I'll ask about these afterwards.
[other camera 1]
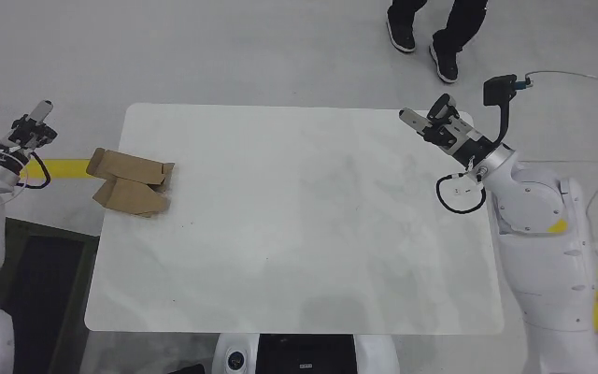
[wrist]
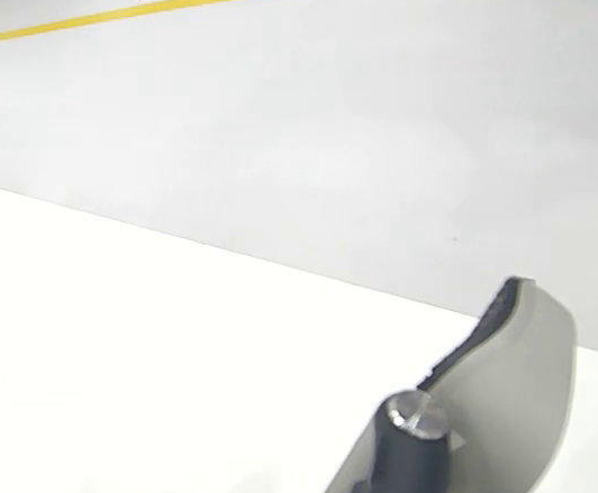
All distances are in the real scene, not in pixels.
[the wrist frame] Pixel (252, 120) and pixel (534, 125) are 72 centimeters apart.
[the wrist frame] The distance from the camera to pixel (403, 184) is 132 centimeters.
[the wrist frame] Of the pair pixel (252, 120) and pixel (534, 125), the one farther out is pixel (252, 120).
